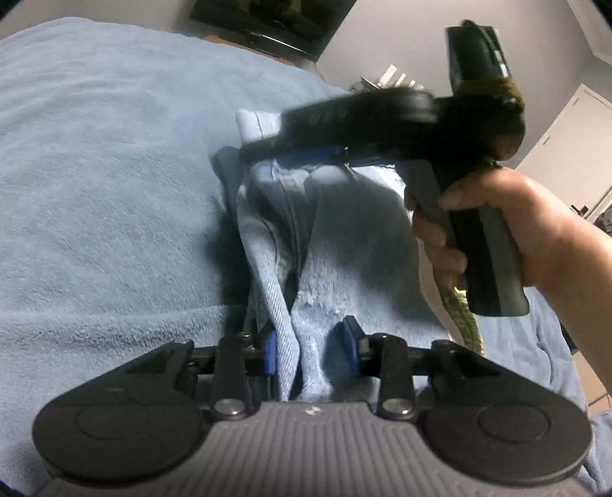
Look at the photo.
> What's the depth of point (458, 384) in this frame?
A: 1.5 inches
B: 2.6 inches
B
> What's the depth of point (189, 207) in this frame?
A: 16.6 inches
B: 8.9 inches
B
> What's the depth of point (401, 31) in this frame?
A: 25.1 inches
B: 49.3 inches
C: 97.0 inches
B
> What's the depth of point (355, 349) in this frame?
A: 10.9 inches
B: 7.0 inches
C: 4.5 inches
C
